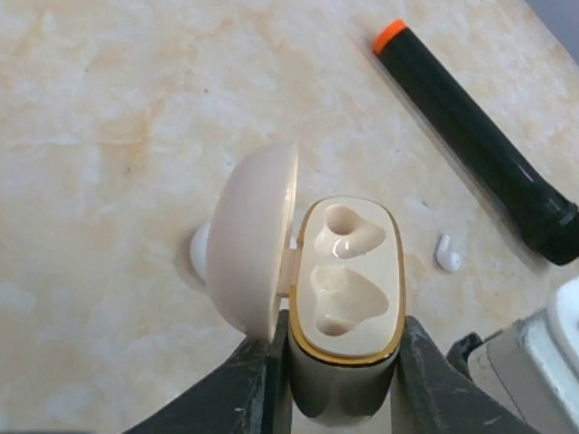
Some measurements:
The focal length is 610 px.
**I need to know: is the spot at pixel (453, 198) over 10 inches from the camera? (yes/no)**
yes

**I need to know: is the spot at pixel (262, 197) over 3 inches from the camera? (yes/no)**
yes

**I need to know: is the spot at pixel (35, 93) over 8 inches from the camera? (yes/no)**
yes

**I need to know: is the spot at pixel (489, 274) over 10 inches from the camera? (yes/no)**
yes

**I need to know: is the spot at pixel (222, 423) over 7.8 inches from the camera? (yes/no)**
no

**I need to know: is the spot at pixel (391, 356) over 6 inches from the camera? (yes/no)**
no

